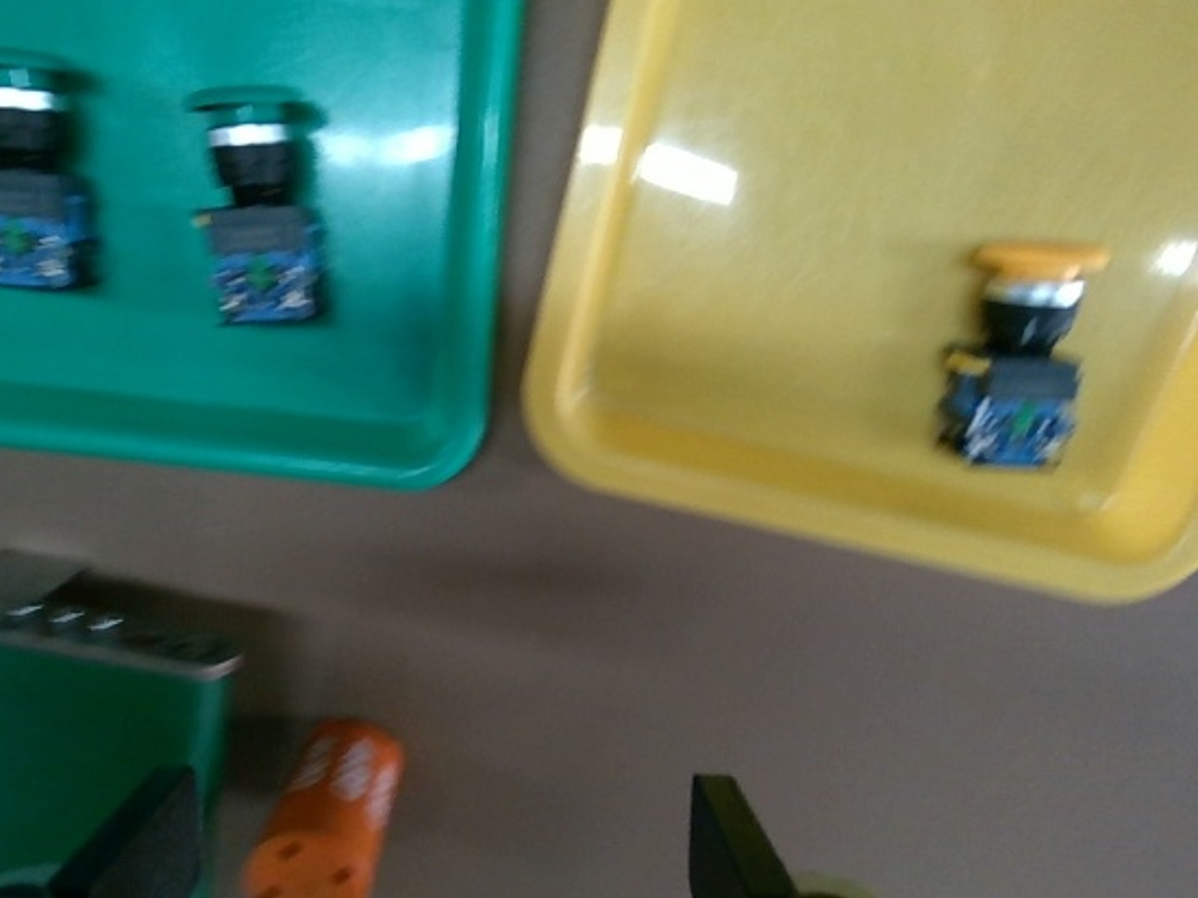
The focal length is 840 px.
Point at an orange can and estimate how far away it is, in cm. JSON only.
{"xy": [312, 866], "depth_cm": 30.5}
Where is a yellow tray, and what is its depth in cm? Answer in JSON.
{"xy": [809, 142], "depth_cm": 29.9}
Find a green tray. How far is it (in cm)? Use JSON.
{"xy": [368, 396], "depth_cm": 33.1}
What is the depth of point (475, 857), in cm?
39.2
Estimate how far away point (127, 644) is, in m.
0.30
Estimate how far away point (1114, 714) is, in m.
0.36
